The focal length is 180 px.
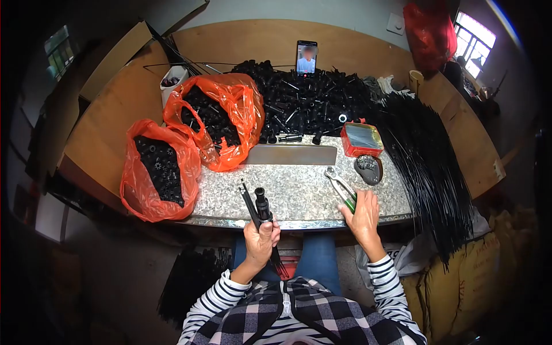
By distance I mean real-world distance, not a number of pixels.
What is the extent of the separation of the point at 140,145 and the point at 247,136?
0.335 meters

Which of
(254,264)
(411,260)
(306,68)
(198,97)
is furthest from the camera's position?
(411,260)

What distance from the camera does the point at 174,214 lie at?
0.352m

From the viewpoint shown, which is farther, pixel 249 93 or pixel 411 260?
pixel 411 260

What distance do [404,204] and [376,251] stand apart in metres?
0.217

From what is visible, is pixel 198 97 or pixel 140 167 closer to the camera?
pixel 140 167

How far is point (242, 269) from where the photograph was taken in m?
0.287

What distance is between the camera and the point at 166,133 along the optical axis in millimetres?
357

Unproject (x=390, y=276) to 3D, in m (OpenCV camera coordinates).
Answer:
(0.252, 0.229, 0.285)

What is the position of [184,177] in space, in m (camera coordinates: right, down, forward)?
(-0.221, 0.008, 0.376)

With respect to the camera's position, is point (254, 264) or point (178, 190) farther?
point (178, 190)

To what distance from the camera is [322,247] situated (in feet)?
1.832

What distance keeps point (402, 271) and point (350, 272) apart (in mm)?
455

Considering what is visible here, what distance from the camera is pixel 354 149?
474 millimetres

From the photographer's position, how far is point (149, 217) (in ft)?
1.100

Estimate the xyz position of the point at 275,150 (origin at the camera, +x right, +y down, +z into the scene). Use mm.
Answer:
(-6, -61, 459)

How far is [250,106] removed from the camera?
0.415 meters

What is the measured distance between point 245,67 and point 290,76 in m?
0.172

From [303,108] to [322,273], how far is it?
53.5 cm

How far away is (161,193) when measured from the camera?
380 mm

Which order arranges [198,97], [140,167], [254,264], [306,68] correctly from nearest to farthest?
1. [254,264]
2. [140,167]
3. [198,97]
4. [306,68]

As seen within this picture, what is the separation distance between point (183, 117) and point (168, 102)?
69 mm

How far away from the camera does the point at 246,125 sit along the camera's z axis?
41.1cm
